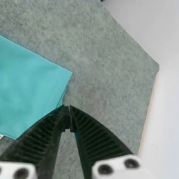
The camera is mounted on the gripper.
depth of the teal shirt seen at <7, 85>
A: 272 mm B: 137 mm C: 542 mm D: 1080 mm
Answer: A: 272 mm
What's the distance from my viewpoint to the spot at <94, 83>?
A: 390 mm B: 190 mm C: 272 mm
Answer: A: 390 mm
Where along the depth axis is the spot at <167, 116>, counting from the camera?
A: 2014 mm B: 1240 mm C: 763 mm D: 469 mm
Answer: D: 469 mm
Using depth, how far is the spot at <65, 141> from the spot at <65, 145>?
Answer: 7 mm
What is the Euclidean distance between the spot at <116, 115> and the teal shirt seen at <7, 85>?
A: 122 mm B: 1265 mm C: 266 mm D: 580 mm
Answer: C: 266 mm
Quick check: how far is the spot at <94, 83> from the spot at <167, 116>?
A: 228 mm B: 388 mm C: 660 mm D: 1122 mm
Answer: A: 228 mm
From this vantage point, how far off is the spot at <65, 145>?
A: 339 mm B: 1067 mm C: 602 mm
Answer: A: 339 mm
